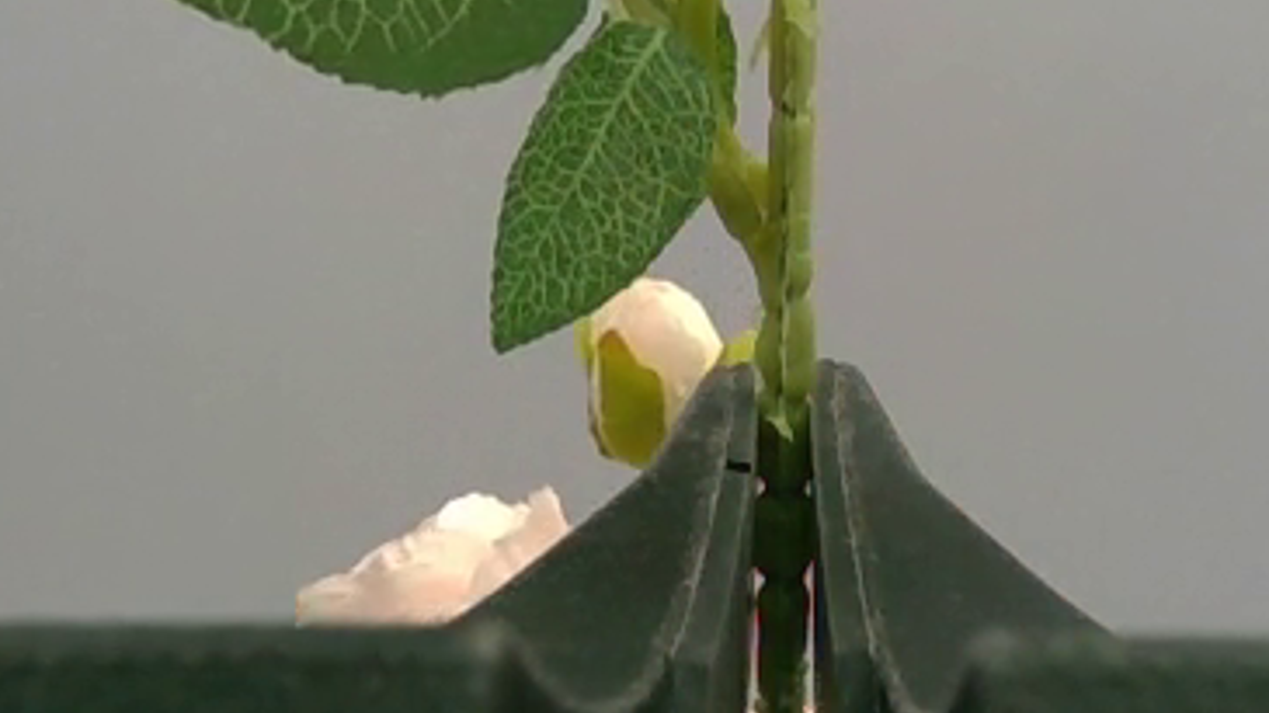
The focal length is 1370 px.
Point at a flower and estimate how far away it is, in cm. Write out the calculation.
Pixel: (651, 346)
Edge pixels: (591, 430), (684, 291)
Apparent span = √((684 - 591)² + (430 - 291)²) = 167 px
True span ≈ 2.7 cm
Distance = focal length × true span / apparent span = 1370 × 2.7 / 167 = 22.1 cm
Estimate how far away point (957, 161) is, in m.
0.537
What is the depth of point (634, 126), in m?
0.121
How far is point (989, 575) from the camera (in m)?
0.088
